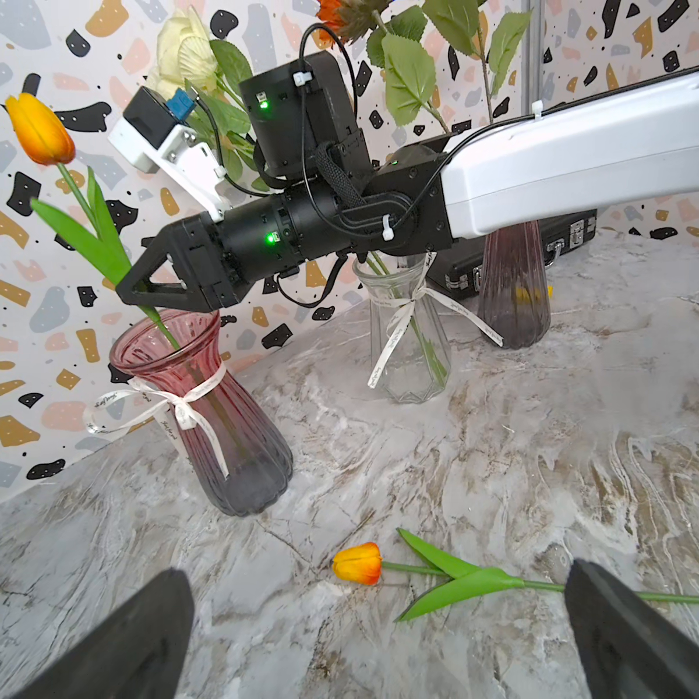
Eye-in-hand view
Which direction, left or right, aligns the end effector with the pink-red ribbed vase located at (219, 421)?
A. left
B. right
A
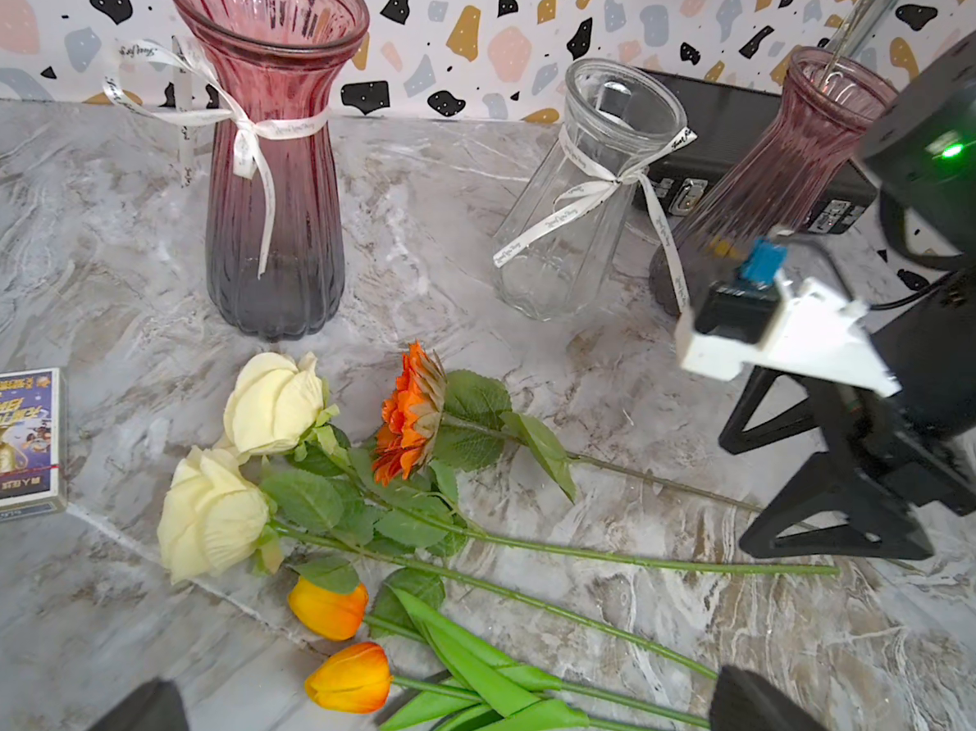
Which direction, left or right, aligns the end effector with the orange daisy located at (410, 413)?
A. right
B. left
B
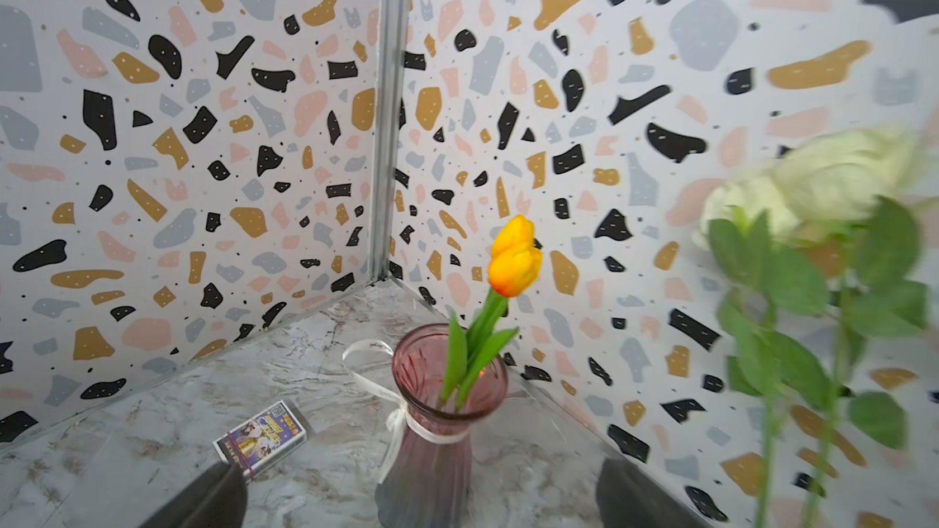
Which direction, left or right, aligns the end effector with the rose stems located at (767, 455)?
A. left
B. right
B
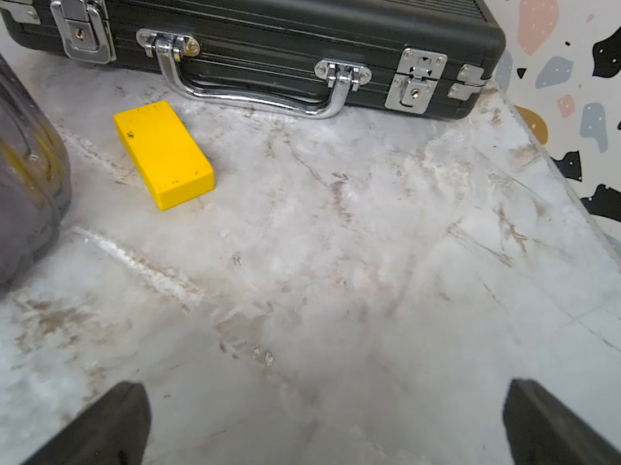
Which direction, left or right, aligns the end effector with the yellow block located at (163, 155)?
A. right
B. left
B
